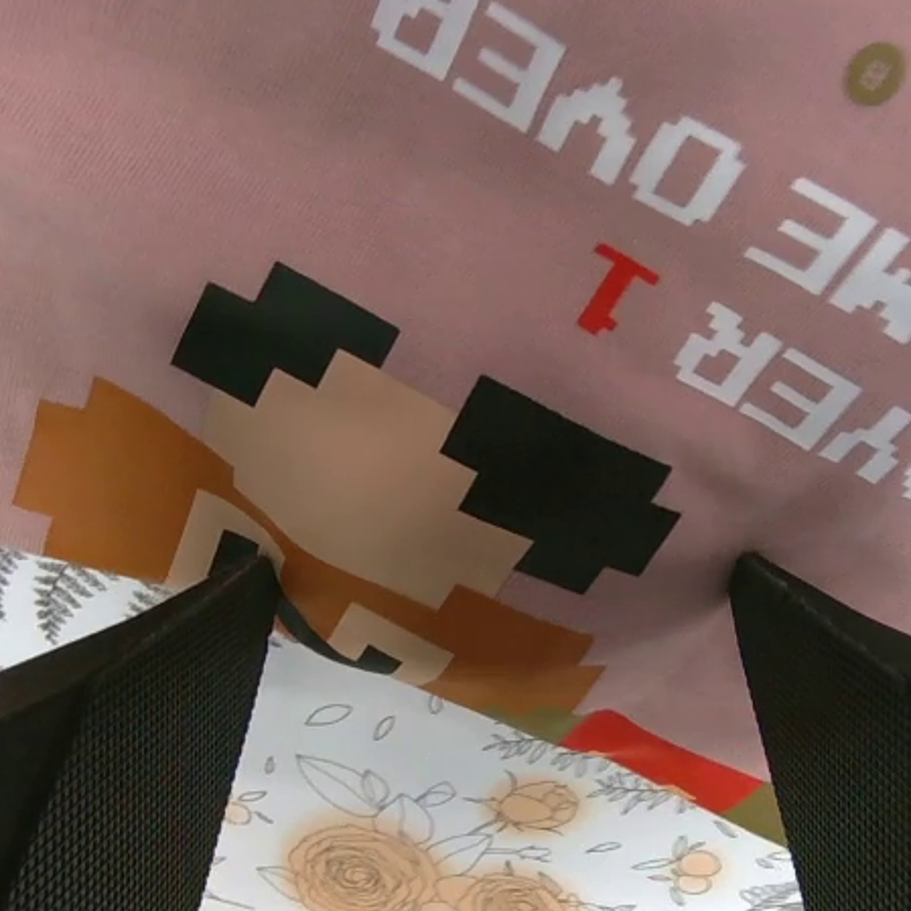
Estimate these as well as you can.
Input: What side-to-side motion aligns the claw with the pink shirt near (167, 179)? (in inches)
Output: left: 1.9
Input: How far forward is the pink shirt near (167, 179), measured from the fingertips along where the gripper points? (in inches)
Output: 1.0
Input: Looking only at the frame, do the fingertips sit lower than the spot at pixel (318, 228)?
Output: yes
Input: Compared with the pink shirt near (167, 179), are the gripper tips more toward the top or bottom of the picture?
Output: bottom
